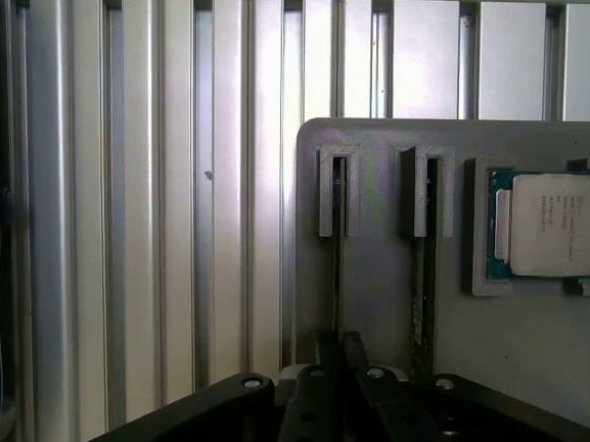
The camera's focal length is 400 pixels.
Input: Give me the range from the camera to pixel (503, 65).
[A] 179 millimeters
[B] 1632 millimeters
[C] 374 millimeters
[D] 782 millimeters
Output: A
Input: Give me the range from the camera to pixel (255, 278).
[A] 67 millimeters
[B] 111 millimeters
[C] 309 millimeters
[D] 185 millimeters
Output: D
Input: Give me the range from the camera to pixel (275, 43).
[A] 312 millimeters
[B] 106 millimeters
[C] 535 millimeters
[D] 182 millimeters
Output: D
